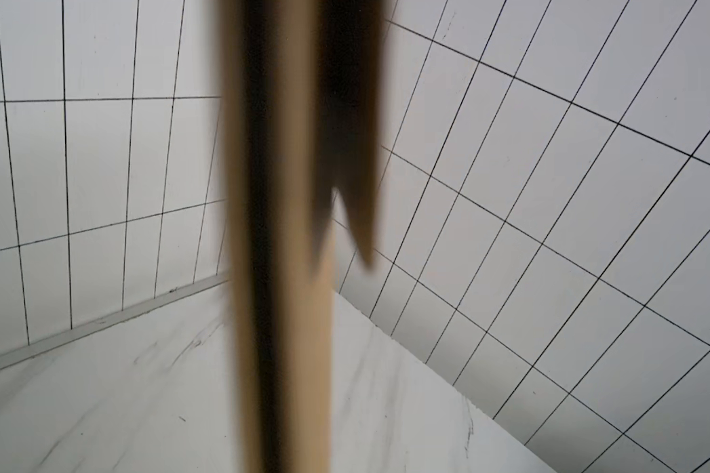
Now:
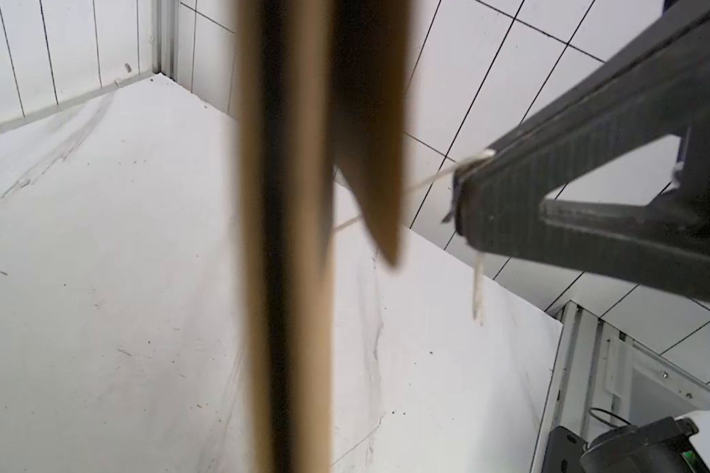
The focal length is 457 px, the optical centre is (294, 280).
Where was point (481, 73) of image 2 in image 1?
[569, 311]
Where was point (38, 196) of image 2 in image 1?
[205, 355]
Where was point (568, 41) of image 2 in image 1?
[645, 305]
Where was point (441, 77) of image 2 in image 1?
[534, 307]
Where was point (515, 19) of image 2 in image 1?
[600, 279]
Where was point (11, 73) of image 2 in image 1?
[195, 255]
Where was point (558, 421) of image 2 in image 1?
out of view
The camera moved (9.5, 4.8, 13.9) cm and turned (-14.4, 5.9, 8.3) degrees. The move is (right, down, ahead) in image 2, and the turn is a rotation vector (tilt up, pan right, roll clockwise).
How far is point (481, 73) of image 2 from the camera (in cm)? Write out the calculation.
In image 1: (569, 311)
Lens distortion: small, but non-square pixels can throw off triangulation
Depth ≈ 52.4 cm
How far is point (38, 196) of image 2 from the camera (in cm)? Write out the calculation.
In image 1: (205, 355)
Lens distortion: small
Without the rotation = (205, 355) rotated by (14.4, -5.9, -8.3) degrees = (160, 256)
Disparity in x = 160 - 38 = 122 px
Pixels from centre = 160 - 294 = -134 px
Depth = (focal length · move right - pixels from centre · move ahead) / disparity = (457 · 9.5 - (-134) · 13.9) / 122 = (4341.5 - (-1862.6)) / 122 = 6204.1 / 122 = 50.9 cm
